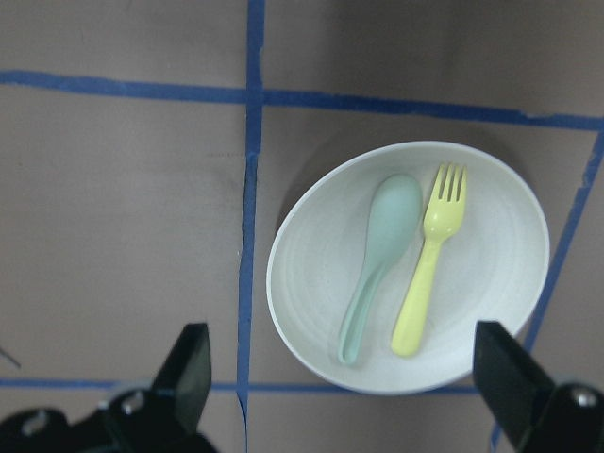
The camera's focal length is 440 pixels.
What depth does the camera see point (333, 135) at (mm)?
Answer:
286 millimetres.
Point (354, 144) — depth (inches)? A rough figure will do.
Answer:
11 inches.
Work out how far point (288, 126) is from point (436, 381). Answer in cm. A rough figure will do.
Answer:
23 centimetres.
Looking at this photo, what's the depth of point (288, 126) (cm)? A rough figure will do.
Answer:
28 centimetres.
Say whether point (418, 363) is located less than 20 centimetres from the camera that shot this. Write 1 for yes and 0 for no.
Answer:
0
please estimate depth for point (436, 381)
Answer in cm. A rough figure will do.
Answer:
34 centimetres.
